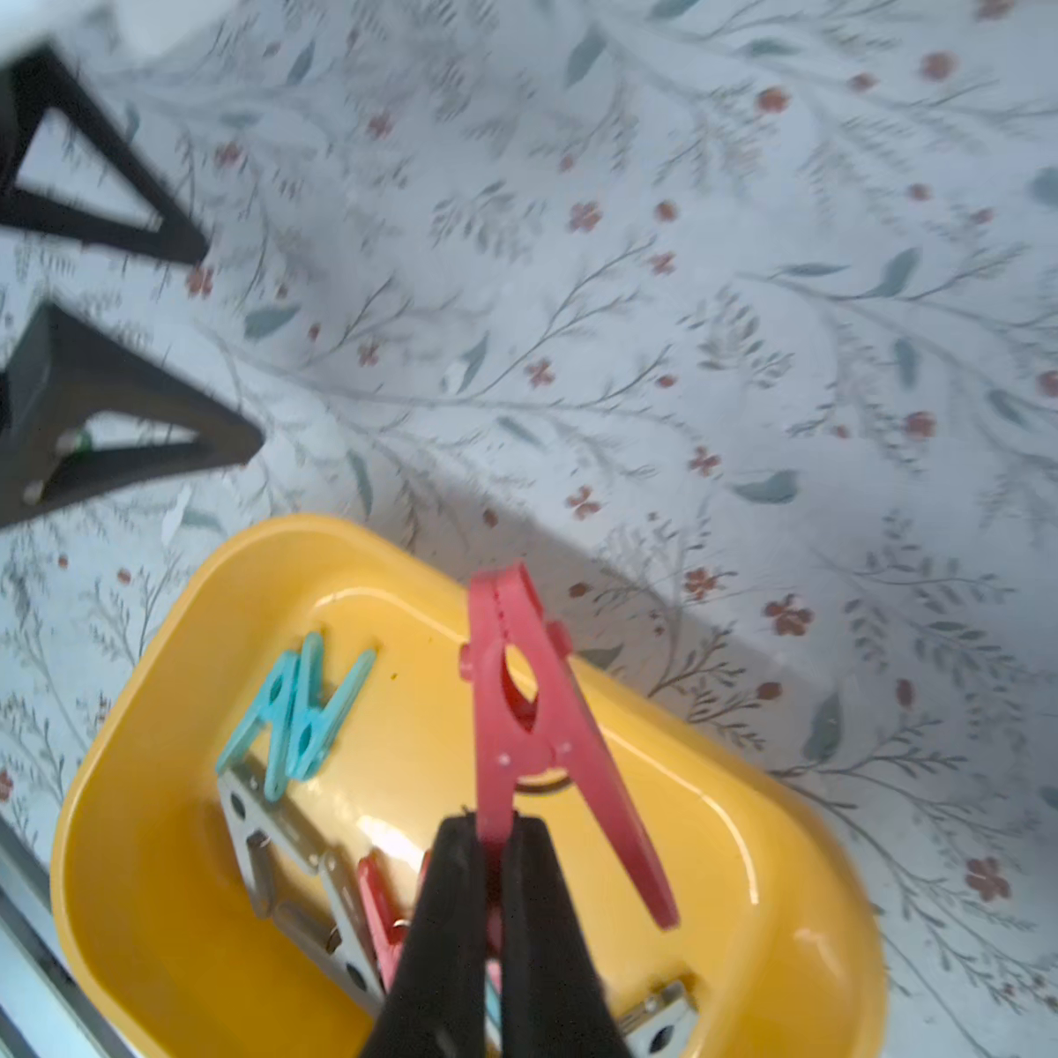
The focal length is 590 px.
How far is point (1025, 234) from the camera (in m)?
0.26
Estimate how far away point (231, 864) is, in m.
0.25
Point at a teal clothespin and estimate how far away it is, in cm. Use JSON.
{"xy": [272, 707], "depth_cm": 25.1}
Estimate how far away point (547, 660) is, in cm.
8.1
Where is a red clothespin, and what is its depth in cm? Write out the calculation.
Position in the image: (537, 736)
Opposite edges: (477, 790), (603, 739)
Span in the image = sqrt((603 - 477)^2 + (790 - 739)^2) = 136 px
Actual span: about 2.0 cm
Distance = focal length * actual span / span in the image = 590 * 2.0 / 136 = 8.7 cm
